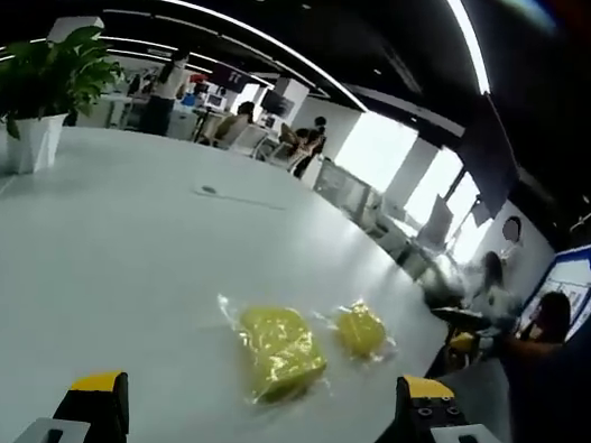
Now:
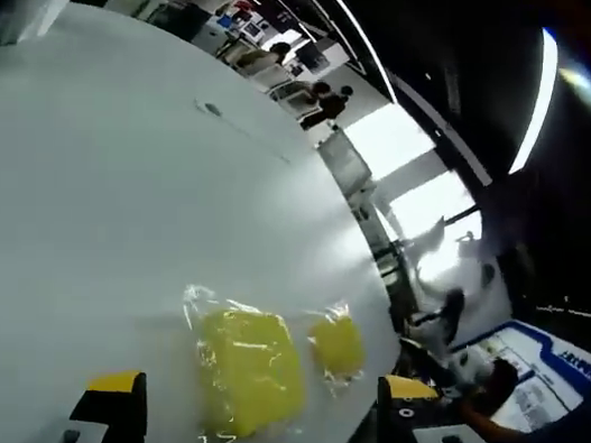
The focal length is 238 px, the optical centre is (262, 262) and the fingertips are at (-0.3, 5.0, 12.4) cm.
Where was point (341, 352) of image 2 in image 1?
[368, 336]
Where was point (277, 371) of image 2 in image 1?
[298, 341]
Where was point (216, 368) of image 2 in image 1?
[254, 348]
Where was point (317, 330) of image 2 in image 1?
[340, 321]
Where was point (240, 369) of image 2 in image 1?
[267, 340]
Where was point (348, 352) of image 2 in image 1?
[374, 335]
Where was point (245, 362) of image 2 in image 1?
[271, 336]
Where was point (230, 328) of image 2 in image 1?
[255, 316]
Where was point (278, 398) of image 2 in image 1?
[304, 359]
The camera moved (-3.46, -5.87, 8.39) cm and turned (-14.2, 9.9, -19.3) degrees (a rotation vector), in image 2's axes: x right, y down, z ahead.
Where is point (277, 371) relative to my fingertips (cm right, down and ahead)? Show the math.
Match in image 1: (298, 341)
Lens distortion: small
With the camera's turn undone = (298, 341) rotated by (14.2, -9.9, 19.3) degrees = (239, 280)
Parallax in y = 280 - 371 = -91 px
Pixels from centre = 280 - 262 = 18 px
Depth = (focal length · move down - pixels from centre · move ahead) / parallax = (238 · (-5.87) - 18 · 8.39) / (-91) = (-1397.06 - 151.02) / (-91) = -1548.08 / (-91) = 17.0 cm
Right of the camera ≈ 1.1 cm
Down from the camera ≈ 8.4 cm
Offset = (right, down, depth) - fingertips = (1.1, 8.4, 17.0) - (-0.3, 5.0, 12.4) = (1.4, 3.4, 4.6) cm
Between the fingers? no
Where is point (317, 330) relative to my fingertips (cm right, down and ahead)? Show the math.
Match in image 1: (340, 321)
Lens distortion: small
With the camera's turn undone = (340, 321) rotated by (14.2, -9.9, 19.3) degrees = (283, 275)
Parallax in y = 275 - 330 = -55 px
Pixels from centre = 275 - 262 = 13 px
Depth = (focal length · move down - pixels from centre · move ahead) / parallax = (238 · (-5.87) - 13 · 8.39) / (-55) = (-1397.06 - 109.07) / (-55) = -1506.13 / (-55) = 27.4 cm
Right of the camera ≈ 6.7 cm
Down from the camera ≈ 8.2 cm
Offset = (right, down, depth) - fingertips = (6.7, 8.2, 27.4) - (-0.3, 5.0, 12.4) = (7.0, 3.2, 15.0) cm
Between the fingers? no
